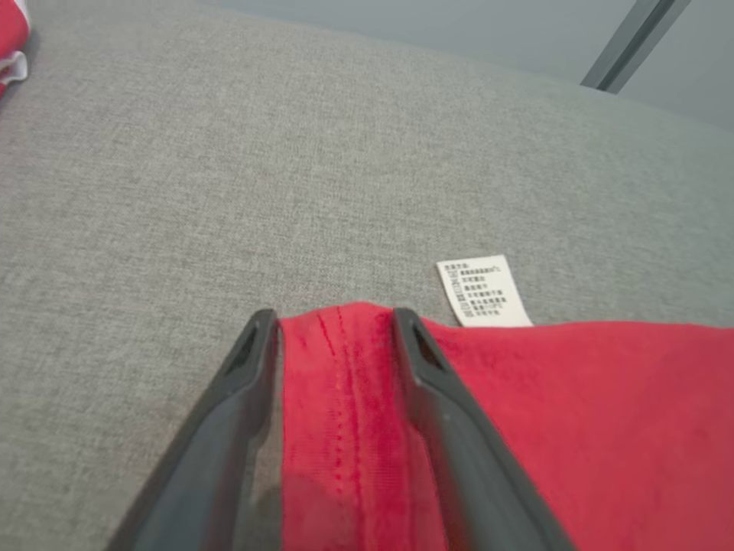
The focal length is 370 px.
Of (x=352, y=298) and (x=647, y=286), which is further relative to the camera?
(x=647, y=286)

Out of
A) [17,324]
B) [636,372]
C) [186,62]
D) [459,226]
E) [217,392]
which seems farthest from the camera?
[186,62]

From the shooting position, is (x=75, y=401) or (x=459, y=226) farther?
(x=459, y=226)

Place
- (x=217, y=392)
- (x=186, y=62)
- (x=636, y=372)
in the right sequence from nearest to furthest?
(x=217, y=392) → (x=636, y=372) → (x=186, y=62)

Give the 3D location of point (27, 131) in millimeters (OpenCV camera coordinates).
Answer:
(-135, -58, 138)

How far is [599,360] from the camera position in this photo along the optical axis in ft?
0.407

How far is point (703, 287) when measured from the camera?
6.25 inches

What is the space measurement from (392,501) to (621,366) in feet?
0.288

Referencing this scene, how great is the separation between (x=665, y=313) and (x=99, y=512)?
0.192 metres

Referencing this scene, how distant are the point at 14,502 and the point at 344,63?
23.4 cm

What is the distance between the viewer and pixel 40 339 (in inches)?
3.74

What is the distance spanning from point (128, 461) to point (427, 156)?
6.22 inches

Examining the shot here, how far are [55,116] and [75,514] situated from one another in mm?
153

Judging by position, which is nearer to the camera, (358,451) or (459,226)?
(358,451)

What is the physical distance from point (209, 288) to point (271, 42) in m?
0.175

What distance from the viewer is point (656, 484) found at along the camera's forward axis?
0.340 ft

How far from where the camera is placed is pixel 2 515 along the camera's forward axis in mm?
73

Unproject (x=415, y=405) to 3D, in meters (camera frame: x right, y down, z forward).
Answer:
(0.011, 0.029, 0.083)

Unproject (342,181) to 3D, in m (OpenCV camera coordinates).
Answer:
(-0.010, -0.038, 0.152)

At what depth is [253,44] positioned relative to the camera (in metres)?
0.212

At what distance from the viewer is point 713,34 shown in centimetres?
49.2

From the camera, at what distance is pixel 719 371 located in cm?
13.1

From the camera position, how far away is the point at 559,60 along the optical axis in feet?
1.721
